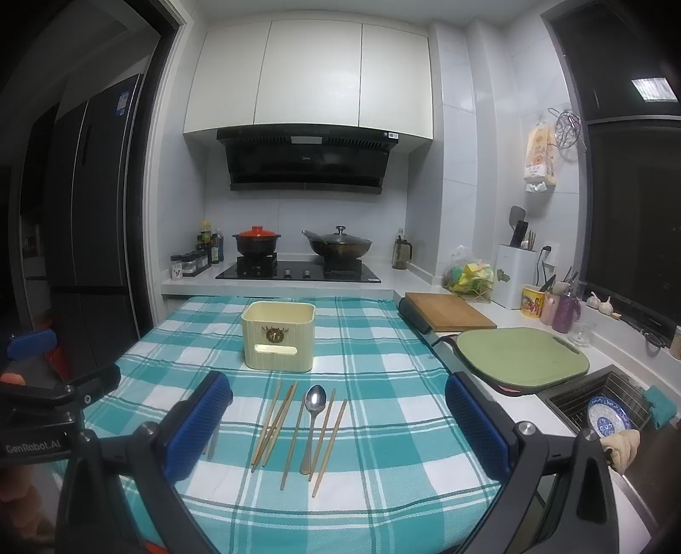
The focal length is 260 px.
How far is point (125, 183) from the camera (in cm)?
75.9
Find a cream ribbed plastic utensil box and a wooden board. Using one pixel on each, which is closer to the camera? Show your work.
Cream ribbed plastic utensil box: at (277, 330), depth ~ 54.1 cm
Wooden board: at (445, 312), depth ~ 76.0 cm
Comparison: 54.1 < 76.0
Answer: cream ribbed plastic utensil box
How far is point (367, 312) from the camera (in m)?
0.955
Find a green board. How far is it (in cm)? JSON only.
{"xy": [523, 360], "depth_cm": 48.6}
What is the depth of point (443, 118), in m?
0.942
